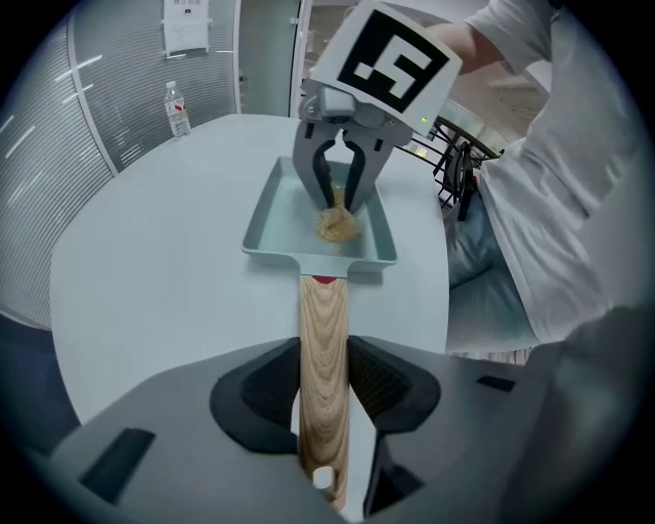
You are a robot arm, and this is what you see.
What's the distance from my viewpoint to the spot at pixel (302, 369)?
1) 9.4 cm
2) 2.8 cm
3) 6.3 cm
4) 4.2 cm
1) 9.4 cm
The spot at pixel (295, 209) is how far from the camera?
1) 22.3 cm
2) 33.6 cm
1) 22.3 cm
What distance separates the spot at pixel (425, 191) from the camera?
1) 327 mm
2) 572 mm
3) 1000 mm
1) 327 mm
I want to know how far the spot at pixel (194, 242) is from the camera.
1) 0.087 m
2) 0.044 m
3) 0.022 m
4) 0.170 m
4) 0.170 m
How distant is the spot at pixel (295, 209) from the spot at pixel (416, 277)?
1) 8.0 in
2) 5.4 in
1) 8.0 in
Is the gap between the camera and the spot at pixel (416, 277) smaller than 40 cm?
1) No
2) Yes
2) Yes
